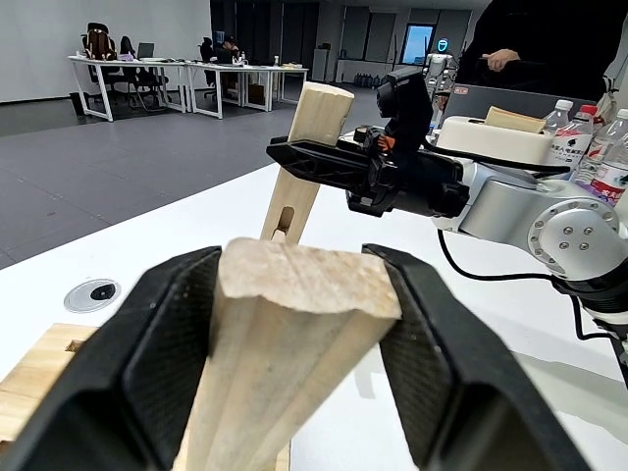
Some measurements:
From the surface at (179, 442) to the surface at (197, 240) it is 45.8 cm.
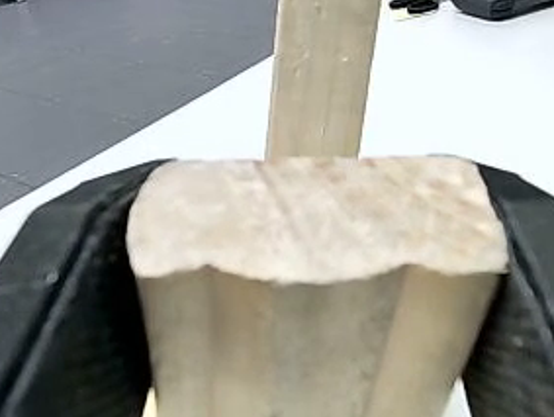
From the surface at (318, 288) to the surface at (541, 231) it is 2.6 cm.
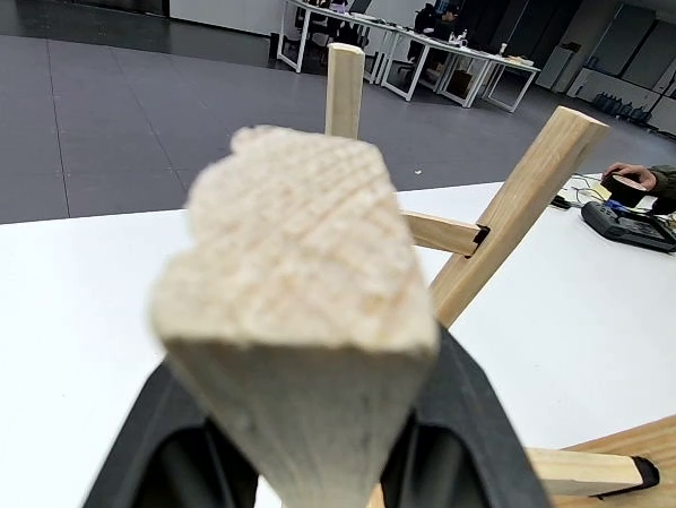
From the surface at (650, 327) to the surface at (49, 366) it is 69.2 cm.
